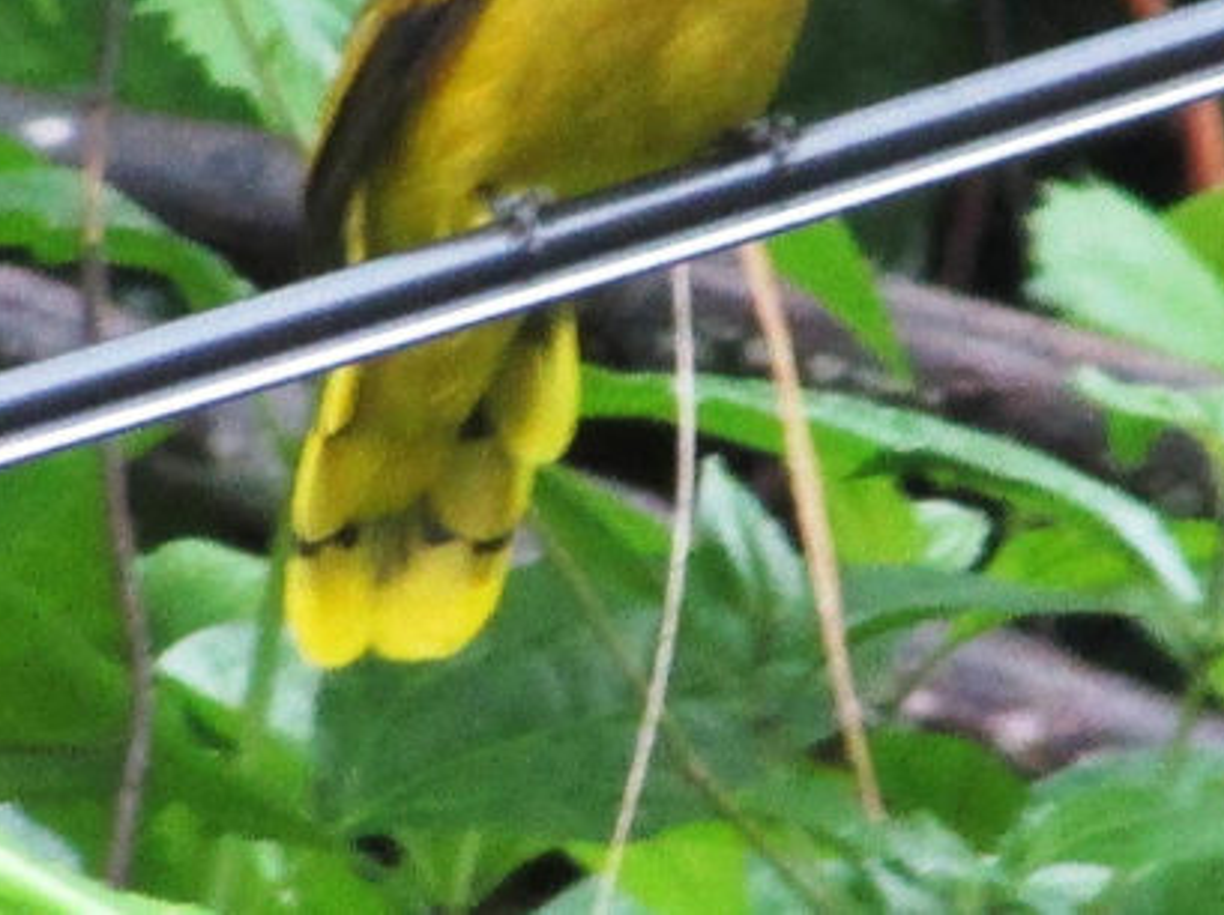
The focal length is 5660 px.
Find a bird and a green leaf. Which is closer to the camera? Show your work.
Bird: at (555, 73), depth ~ 87.0 cm
Green leaf: at (914, 441), depth ~ 73.0 cm
Depths: 73.0 < 87.0
Closer to the camera: green leaf
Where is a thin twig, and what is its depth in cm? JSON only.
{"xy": [665, 599], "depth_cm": 74.5}
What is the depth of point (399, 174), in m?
0.894
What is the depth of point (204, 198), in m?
0.994
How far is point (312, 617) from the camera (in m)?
0.846
